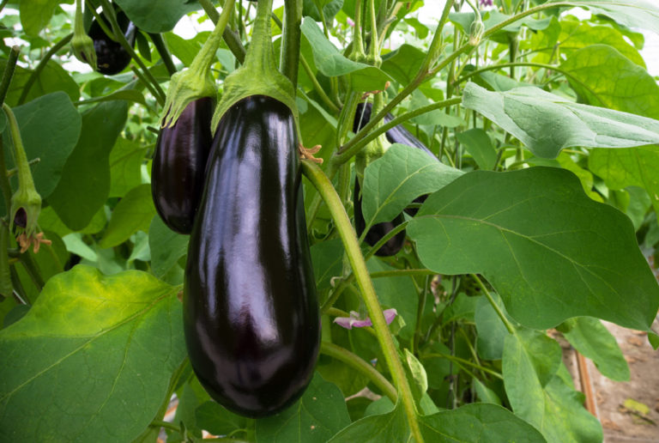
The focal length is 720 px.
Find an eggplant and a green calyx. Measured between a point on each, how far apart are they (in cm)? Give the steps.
Eggplant: pixel (253, 265), depth: about 40.0 cm
Green calyx: pixel (373, 145), depth: about 56.4 cm
Gap across the image: about 11.4 cm
Depth gap = 56.4 - 40.0 = 16.4 cm
Distance = sqrt(gap across the image^2 + depth gap^2) = sqrt(11.4^2 + 16.4^2) = 20.0 cm
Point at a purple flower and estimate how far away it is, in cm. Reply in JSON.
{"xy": [363, 322], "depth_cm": 52.4}
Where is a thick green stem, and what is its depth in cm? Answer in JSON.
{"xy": [388, 126], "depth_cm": 48.7}
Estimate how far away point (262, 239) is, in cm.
40.6
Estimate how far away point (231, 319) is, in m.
0.397
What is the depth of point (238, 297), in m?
0.396
